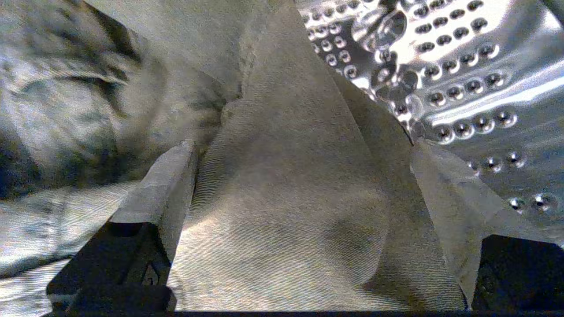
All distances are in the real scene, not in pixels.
### Checking: how far is point (50, 46) from point (119, 140)? Tell me briefly.
About 67mm apart.

### Can you measure point (61, 173) to point (23, 138)? Tell me briefly.
Around 27mm.

### Checking: how far is point (23, 138) from my camera right now? Tell me briefly.
It's 156mm away.

### What is the distance between the camera and point (119, 140)? Tell me briefly.
It's about 172mm away.

### What's the z-distance of point (179, 124) from the camera? Tell me briefly.
Estimated at 176mm.

### 80mm — is point (50, 46) closer than that to the camera? (yes/no)
No.

